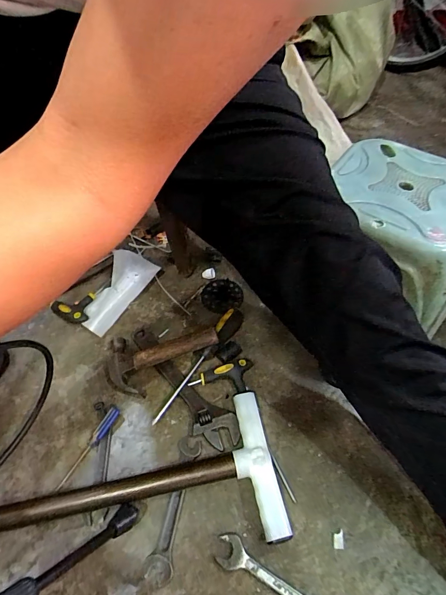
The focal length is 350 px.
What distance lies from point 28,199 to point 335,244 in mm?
266

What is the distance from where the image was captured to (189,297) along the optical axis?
24.87 inches

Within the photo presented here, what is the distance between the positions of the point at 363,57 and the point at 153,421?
972 millimetres

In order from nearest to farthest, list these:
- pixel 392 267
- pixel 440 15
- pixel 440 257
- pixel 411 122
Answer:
pixel 392 267
pixel 440 257
pixel 411 122
pixel 440 15

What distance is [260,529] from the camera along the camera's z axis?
42.2cm

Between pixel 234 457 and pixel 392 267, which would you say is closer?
pixel 392 267

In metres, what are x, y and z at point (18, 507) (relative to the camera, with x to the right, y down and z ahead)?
(-0.249, 0.256, 0.422)

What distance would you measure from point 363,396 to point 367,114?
0.94m

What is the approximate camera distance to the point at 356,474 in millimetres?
458

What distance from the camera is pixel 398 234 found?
0.43 m

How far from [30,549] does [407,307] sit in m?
0.51

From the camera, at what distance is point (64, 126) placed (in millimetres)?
192

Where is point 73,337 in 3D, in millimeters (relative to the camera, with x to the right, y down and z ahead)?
(-255, 68, 592)

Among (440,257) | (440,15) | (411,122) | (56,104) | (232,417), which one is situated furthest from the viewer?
(440,15)

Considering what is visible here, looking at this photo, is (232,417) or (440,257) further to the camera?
(232,417)

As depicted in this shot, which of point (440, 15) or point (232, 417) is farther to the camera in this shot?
point (440, 15)

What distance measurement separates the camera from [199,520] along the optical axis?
16.91 inches

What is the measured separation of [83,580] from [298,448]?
300 millimetres

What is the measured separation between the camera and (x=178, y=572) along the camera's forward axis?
400mm

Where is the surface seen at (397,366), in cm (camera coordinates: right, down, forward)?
(17.2, 6.8, 34.2)

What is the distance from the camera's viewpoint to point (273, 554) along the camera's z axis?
1.337ft

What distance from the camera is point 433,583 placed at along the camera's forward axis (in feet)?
1.31

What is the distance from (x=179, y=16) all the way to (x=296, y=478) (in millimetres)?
485
